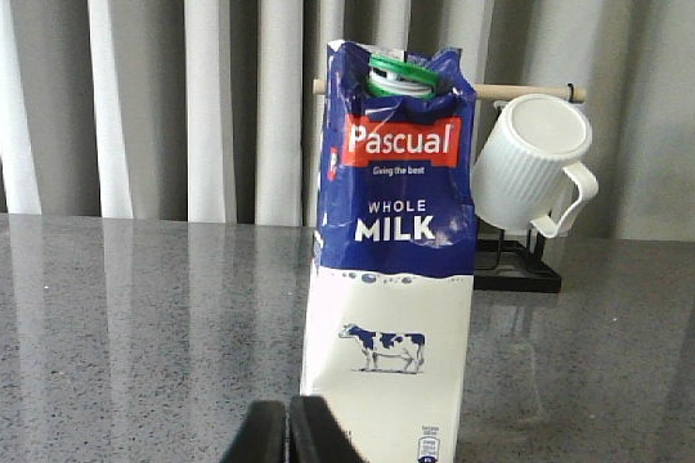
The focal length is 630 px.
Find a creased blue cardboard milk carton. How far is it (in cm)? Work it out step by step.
Location: (393, 273)
Edges: (315, 253), (473, 266)
Span in the image = √((473 - 315)² + (266 - 253)²) = 159 px
Real span ≈ 6.8 cm
Distance = focal length · real span / span in the image = 630 · 6.8 / 159 = 26.9 cm
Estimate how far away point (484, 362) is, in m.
0.440
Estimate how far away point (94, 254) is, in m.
0.635
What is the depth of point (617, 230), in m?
0.792
